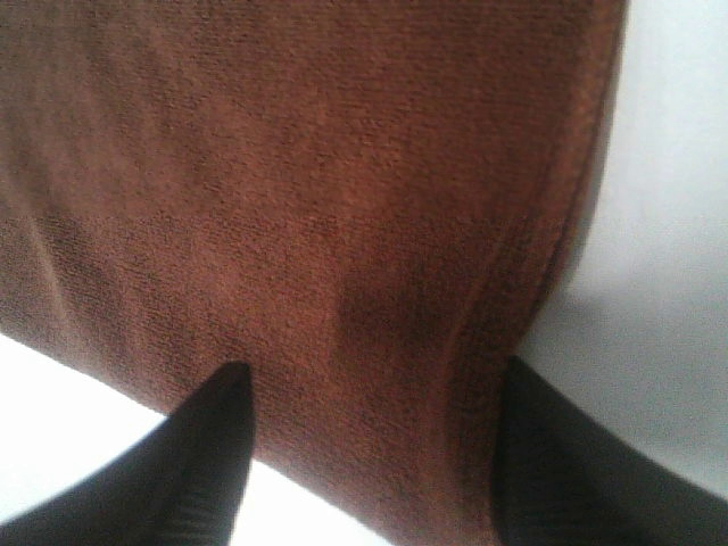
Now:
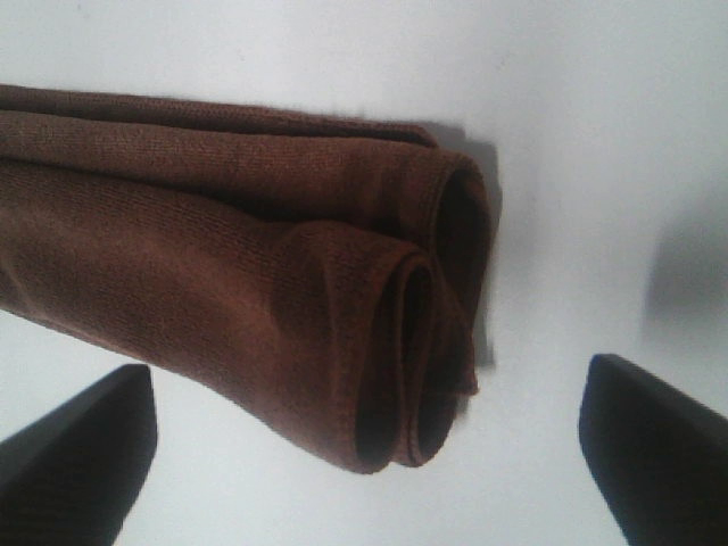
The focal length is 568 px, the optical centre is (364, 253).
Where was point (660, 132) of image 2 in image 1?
out of view
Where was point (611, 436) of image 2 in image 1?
on the gripper
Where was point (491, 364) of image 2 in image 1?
hidden
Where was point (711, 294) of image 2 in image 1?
out of view
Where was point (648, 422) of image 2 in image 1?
on the gripper
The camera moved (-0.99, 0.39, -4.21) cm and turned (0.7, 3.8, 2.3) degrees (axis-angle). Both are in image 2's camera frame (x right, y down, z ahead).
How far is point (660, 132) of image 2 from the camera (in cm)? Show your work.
Match in image 1: out of view, so can't triangulate
Estimated depth ≈ 14.0 cm
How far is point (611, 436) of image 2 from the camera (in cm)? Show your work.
Match in image 1: it moves with the camera, so can't triangulate
Estimated depth ≈ 10.8 cm
